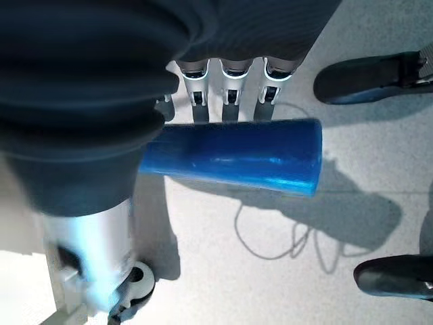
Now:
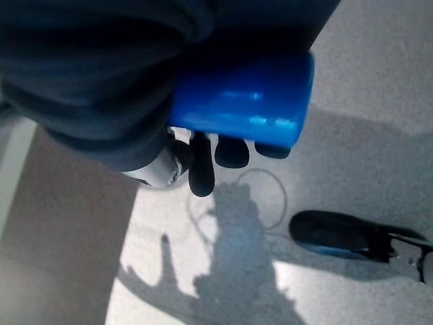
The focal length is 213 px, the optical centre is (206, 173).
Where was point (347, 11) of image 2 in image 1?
out of view
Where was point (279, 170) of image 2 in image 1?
hidden
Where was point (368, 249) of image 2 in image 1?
[397, 79]
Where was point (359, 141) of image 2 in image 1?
out of view
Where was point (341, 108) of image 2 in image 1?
out of view
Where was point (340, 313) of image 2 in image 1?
[372, 154]
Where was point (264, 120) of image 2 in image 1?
moved
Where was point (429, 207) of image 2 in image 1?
out of view
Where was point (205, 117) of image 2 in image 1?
moved
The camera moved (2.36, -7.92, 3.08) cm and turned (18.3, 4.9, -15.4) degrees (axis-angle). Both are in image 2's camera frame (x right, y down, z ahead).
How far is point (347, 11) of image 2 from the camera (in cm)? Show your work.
In image 1: out of view, so can't triangulate
Depth ≈ 50.8 cm
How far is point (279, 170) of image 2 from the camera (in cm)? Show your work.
In image 1: hidden, so can't triangulate
Depth ≈ 46.2 cm
